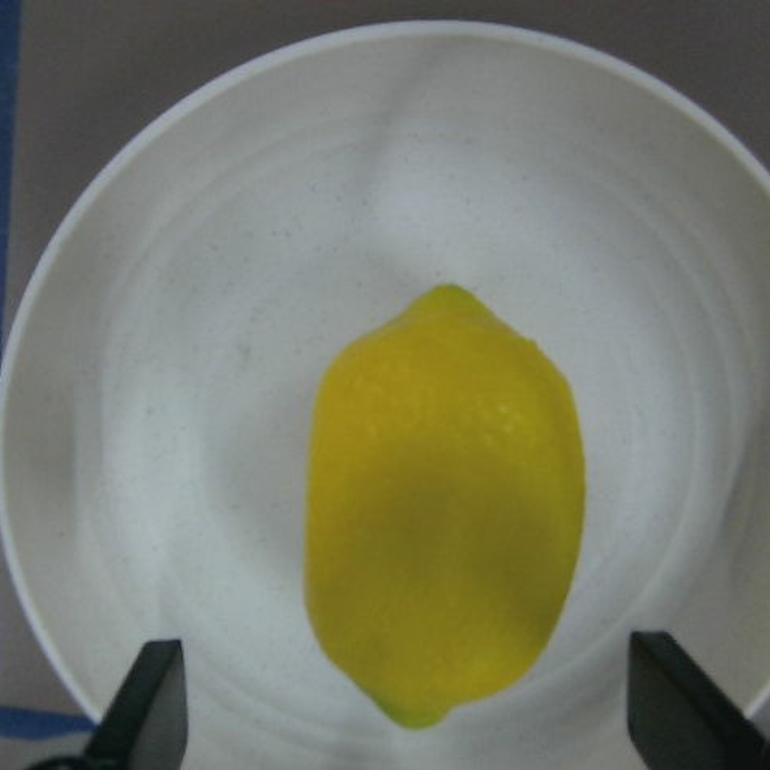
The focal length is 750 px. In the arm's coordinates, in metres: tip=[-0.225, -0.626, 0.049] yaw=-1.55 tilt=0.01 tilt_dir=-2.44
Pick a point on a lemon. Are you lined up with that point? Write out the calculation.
Lemon: pixel (448, 466)
Spot straight below the gripper: (401, 653)
Offset right in the picture ≈ 0.008 m
Offset up in the picture ≈ 0.045 m
Picture right, in the arm's axes = (cos(yaw), sin(yaw)) = (cos(-1.55), sin(-1.55)) = (0.021, -1.000)
Picture up, in the arm's axes = (-sin(yaw), cos(yaw)) = (1.000, 0.021)
Move = offset right * picture right + offset up * picture up = 0.008 * (0.021, -1.000) + 0.045 * (1.000, 0.021) = (0.045, -0.007) m
New position = tip + move = (-0.225, -0.626) + (0.045, -0.007) = (-0.180, -0.633) m
Length of the move = sqrt(0.045^2 + (-0.007)^2) = 0.046 m
Lined up (within 0.02 m)? 0.046 >= 0.02, so no
